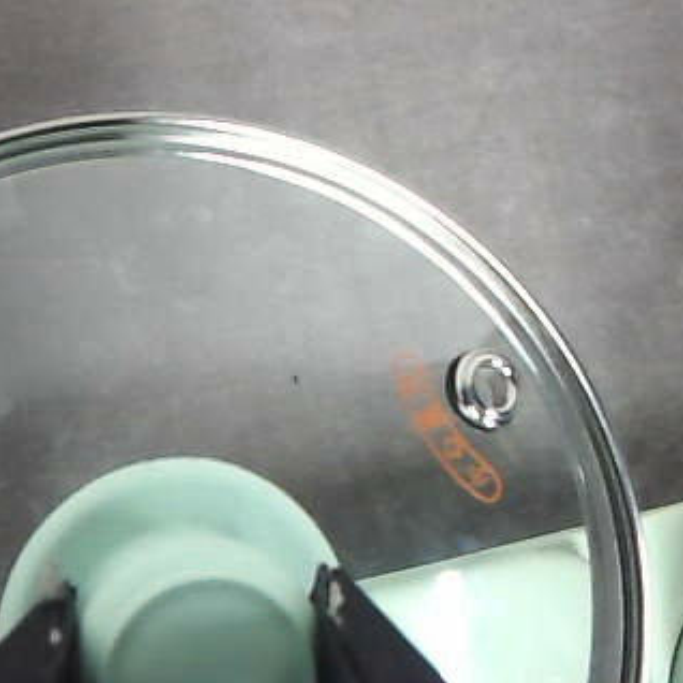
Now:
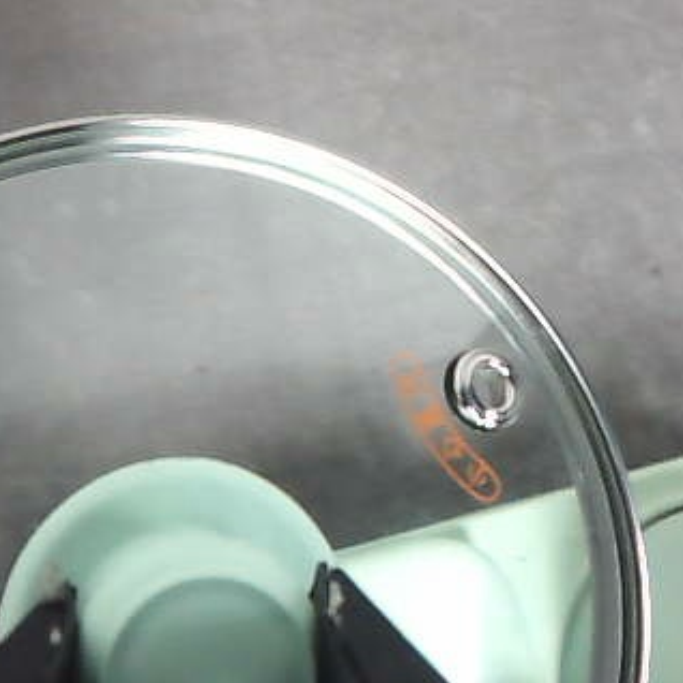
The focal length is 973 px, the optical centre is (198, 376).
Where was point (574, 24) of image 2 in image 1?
[671, 34]
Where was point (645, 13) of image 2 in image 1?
out of view
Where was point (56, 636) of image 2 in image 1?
on the gripper
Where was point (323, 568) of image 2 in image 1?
on the gripper
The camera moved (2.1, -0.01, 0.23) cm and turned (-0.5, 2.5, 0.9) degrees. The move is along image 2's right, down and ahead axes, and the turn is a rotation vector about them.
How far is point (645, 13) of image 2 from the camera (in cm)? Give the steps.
Same point in image 1: out of view, so can't triangulate
Depth ≈ 48.7 cm
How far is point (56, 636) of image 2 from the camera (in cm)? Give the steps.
Same point in image 1: it moves with the camera, so can't triangulate
Depth ≈ 10.4 cm
